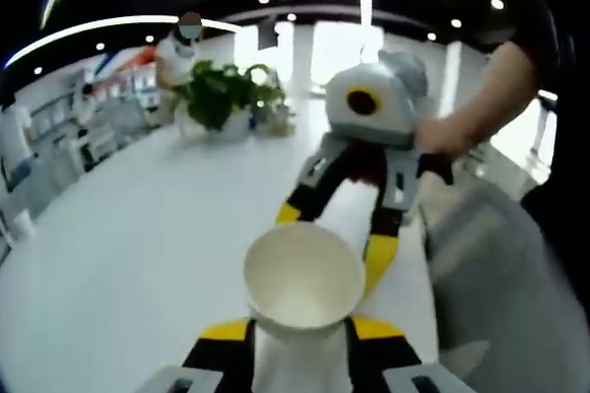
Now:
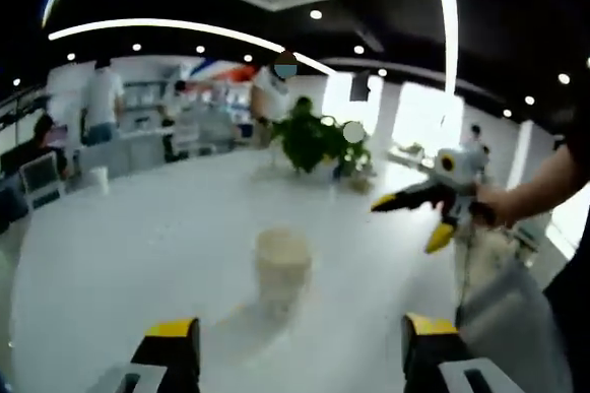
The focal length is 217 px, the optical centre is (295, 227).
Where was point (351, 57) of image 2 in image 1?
[257, 9]
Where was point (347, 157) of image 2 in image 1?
[260, 104]
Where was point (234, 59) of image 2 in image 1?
[135, 44]
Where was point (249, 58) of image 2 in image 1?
[150, 38]
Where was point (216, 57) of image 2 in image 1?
[118, 48]
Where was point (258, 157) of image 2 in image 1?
[170, 133]
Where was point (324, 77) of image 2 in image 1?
[230, 35]
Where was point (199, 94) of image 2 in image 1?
[107, 91]
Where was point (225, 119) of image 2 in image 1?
[136, 106]
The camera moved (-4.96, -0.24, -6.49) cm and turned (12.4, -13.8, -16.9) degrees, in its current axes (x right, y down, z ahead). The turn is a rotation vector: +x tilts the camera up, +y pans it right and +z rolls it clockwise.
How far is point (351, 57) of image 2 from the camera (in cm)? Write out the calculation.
Match in image 1: (257, 9)
Lens distortion: too large to triangulate
Estimated depth ≈ 353.6 cm
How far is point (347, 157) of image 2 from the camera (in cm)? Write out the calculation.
Match in image 1: (260, 104)
Lens distortion: too large to triangulate
Estimated depth ≈ 81.9 cm
